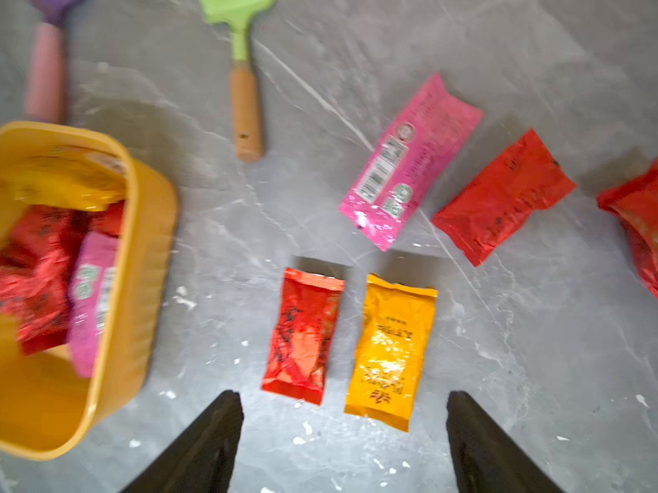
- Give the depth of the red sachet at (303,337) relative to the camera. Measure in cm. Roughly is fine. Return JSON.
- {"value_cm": 23}
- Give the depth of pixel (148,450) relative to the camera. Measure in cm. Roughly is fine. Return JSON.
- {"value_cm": 28}
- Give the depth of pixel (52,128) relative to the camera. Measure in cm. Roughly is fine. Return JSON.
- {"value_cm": 24}
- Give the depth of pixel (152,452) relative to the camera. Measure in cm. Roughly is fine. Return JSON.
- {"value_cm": 28}
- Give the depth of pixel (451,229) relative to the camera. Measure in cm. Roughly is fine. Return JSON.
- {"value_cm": 23}
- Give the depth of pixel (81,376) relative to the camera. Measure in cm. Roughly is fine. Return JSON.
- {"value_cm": 29}
